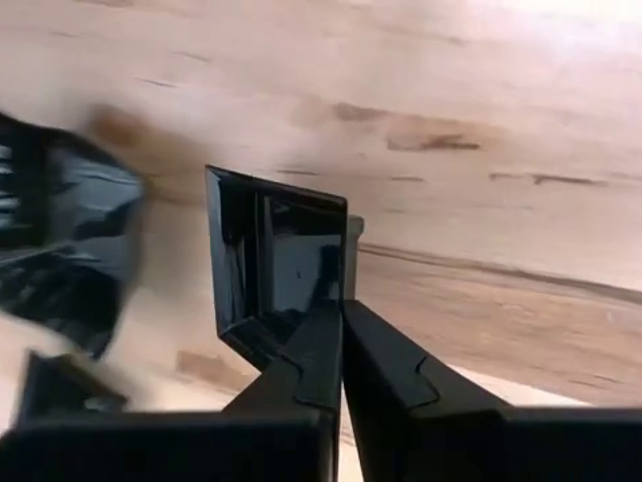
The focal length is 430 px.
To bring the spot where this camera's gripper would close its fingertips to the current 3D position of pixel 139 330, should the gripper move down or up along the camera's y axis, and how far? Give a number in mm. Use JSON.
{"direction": "down", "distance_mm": 25}

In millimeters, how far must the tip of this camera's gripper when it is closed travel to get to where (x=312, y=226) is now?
24

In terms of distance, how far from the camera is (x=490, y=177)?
0.472 feet

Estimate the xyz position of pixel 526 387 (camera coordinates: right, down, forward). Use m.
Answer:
(0.074, 0.053, 0.158)

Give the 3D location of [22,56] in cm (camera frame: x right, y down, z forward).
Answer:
(-13.6, -8.4, 18.9)

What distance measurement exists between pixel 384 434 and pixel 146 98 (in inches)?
6.35

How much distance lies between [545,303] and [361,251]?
0.065 m

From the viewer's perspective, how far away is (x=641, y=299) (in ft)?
0.458

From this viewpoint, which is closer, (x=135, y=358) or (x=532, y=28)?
(x=532, y=28)

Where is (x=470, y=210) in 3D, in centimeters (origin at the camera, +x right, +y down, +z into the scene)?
(5.0, -1.0, 14.8)

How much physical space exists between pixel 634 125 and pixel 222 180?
0.398 ft

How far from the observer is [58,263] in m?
0.184

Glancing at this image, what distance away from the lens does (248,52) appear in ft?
0.518

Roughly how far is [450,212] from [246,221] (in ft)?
0.231

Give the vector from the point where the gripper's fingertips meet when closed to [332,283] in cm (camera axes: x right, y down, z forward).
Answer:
(-0.3, -0.7, 0.5)

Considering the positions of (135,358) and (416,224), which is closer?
(416,224)

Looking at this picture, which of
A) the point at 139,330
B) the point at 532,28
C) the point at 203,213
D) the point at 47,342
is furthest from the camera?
the point at 47,342

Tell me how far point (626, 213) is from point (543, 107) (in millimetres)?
41

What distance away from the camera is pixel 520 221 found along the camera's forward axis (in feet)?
0.474

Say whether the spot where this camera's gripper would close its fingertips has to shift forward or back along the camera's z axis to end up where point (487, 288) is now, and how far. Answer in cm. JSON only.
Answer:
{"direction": "forward", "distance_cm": 4.4}

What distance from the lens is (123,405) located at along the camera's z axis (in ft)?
0.717

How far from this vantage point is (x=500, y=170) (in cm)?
14.3

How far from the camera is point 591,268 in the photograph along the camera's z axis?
0.142m

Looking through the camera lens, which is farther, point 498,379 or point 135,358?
point 135,358

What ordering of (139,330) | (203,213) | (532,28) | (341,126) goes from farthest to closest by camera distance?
(139,330)
(203,213)
(341,126)
(532,28)

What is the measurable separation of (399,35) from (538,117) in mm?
51

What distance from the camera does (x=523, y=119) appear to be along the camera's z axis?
0.137 m
